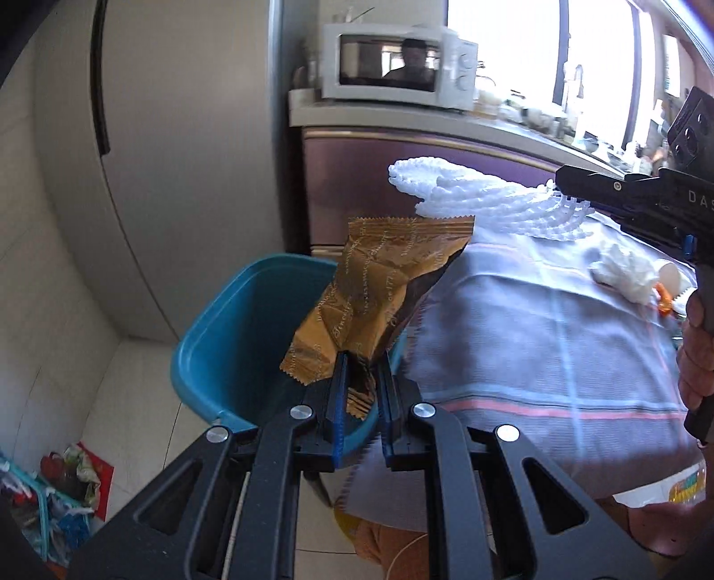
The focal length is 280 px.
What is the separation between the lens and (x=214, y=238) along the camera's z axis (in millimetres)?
613

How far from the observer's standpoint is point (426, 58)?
54.4 centimetres

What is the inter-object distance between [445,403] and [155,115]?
0.709m

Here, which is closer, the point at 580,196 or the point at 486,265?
the point at 580,196

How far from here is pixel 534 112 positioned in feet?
2.748

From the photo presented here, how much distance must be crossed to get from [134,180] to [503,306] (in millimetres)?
790

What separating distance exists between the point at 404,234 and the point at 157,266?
0.838 metres

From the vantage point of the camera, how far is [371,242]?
12.4cm

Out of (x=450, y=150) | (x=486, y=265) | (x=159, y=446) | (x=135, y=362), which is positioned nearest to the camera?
(x=486, y=265)

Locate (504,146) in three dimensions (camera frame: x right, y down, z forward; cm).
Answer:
(35.1, -34.5, 53.7)

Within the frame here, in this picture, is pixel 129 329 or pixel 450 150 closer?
pixel 450 150

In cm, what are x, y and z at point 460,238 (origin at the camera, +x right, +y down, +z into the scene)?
(3.9, -2.0, 10.2)

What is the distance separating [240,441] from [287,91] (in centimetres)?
65.4

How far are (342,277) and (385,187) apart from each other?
0.556m

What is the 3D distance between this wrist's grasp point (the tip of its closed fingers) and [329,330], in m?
0.021

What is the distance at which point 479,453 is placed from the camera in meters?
0.060

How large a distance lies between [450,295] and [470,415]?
10.9 cm

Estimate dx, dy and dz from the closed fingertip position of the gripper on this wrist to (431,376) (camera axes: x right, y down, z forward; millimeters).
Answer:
(48, 24, 41)

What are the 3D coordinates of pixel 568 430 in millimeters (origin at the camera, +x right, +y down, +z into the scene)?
(125, 85, 112)

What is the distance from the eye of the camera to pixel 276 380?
1.251 ft

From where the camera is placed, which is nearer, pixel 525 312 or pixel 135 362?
pixel 525 312

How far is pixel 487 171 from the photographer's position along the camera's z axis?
1.900 ft

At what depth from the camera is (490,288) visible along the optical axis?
7.74 inches

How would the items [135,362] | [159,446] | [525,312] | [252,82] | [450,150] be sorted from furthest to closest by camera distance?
[135,362], [159,446], [450,150], [252,82], [525,312]

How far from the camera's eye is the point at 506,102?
2.932 ft

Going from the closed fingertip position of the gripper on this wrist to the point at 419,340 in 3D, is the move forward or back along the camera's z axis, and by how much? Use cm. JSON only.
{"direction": "forward", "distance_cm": 7.8}

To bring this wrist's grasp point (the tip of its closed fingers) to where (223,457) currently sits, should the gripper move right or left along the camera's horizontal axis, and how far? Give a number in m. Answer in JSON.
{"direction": "left", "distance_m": 0.035}
